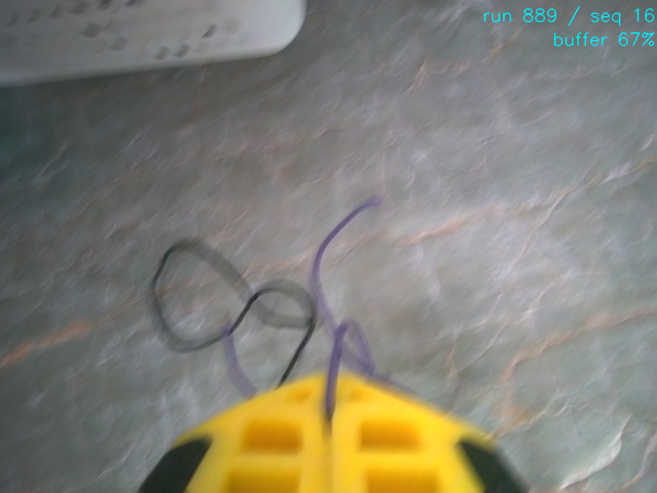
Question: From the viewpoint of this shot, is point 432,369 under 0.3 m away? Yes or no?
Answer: yes

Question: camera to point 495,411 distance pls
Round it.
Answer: about 0.14 m

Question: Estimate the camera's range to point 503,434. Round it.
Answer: about 0.14 m

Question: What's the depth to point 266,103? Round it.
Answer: about 0.19 m

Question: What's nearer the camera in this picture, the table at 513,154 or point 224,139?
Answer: the table at 513,154

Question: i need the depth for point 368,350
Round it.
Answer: about 0.15 m

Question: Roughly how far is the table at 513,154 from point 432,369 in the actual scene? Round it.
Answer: about 0.09 m

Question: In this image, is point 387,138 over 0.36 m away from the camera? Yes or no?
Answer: no

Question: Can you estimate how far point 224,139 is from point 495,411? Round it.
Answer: about 0.16 m

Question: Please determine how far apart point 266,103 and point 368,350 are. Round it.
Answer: about 0.12 m

